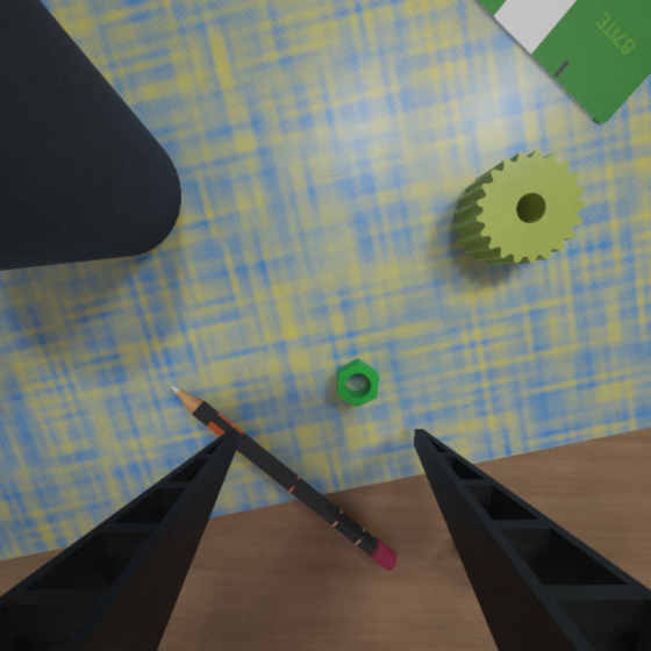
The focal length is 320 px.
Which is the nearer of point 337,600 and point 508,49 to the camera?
point 508,49

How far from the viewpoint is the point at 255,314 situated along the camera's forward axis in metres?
0.131

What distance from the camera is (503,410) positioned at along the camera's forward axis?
0.449 feet

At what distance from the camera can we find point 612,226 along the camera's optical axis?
4.94 inches

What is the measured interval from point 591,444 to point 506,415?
0.134ft

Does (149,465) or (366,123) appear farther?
(149,465)

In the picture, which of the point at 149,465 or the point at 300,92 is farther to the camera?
the point at 149,465

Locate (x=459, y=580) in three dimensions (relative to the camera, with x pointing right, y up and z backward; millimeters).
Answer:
(64, -121, -150)

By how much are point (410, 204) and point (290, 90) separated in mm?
62

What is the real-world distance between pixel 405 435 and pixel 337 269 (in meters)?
0.078

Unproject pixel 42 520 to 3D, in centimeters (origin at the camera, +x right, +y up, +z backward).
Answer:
(-13.0, -9.0, -14.6)

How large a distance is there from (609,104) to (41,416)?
262mm

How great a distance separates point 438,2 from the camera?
0.114 meters

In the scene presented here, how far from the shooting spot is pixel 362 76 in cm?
11.8

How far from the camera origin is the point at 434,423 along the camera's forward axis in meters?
0.138

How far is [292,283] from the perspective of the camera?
5.09 inches

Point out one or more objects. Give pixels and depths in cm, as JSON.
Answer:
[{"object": "cup", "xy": [72, 154], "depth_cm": 6.2}, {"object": "nut", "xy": [363, 393], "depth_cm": 13.1}, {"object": "pencil", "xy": [291, 481], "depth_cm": 13.4}, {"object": "gear", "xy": [536, 207], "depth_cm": 11.0}]

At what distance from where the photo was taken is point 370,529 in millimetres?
146
